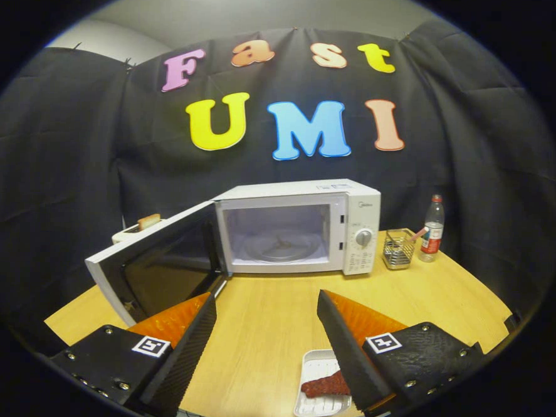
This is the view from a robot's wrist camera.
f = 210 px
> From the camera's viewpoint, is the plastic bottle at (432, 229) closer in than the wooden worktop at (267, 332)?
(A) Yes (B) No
B
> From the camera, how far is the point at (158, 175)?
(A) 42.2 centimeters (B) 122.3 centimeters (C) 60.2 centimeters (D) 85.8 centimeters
D
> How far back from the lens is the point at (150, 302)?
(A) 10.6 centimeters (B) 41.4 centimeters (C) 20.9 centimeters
C
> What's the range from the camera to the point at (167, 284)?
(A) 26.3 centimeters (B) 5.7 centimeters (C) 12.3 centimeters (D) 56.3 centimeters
A
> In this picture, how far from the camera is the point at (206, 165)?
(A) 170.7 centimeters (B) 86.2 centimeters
B
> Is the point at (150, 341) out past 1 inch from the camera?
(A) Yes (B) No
A
